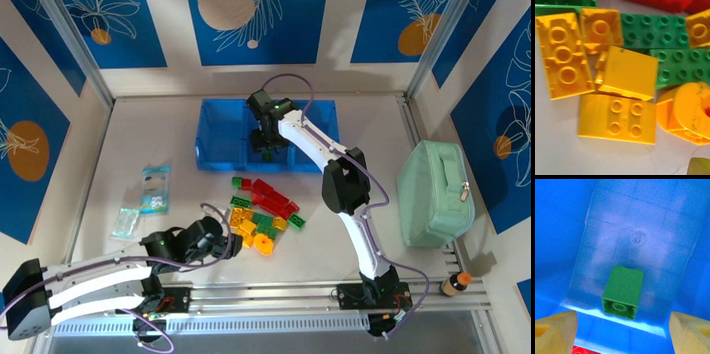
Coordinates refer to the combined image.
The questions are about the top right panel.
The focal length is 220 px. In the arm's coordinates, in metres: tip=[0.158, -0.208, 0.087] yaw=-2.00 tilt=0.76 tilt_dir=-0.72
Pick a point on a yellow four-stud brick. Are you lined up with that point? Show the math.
Yellow four-stud brick: at (616, 118)
Where the gripper would land if it went straight down: (581, 161)
Error right in the image ≈ 0.022 m
Error up in the image ≈ 0.031 m
Image right, in the arm's axes = (cos(yaw), sin(yaw)) = (cos(-2.00), sin(-2.00)) = (-0.416, -0.909)
Image up, in the arm's axes = (-sin(yaw), cos(yaw)) = (0.909, -0.416)
Move = error right * image right + error up * image up = 0.022 * (-0.416, -0.909) + 0.031 * (0.909, -0.416) = (0.019, -0.033) m
New position = tip + move = (0.158, -0.208) + (0.019, -0.033) = (0.177, -0.241) m
Length of the move = sqrt(0.019^2 + (-0.033)^2) = 0.038 m
Lined up (within 0.02 m)? 0.038 >= 0.02, so no
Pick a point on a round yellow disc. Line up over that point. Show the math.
Round yellow disc: at (704, 114)
Where the gripper would land if it went straight down: (581, 161)
Error right in the image ≈ 0.087 m
Error up in the image ≈ 0.033 m
Image right, in the arm's axes = (cos(yaw), sin(yaw)) = (cos(-2.00), sin(-2.00)) = (-0.416, -0.909)
Image up, in the arm's axes = (-sin(yaw), cos(yaw)) = (0.909, -0.416)
Move = error right * image right + error up * image up = 0.087 * (-0.416, -0.909) + 0.033 * (0.909, -0.416) = (-0.006, -0.093) m
New position = tip + move = (0.158, -0.208) + (-0.006, -0.093) = (0.152, -0.301) m
Length of the move = sqrt((-0.006)^2 + (-0.093)^2) = 0.093 m
Lined up already (within 0.02 m)? 0.093 >= 0.02, so no
